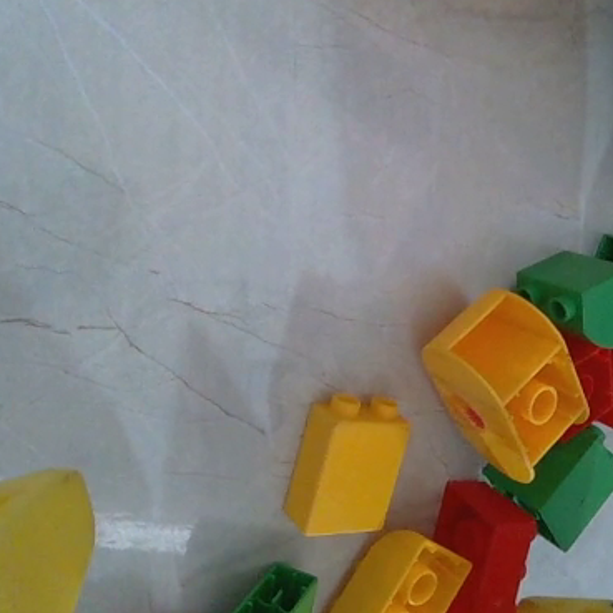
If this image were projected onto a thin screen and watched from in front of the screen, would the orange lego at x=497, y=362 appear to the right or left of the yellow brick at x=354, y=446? right
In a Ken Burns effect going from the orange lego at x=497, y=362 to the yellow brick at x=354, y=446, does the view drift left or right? left
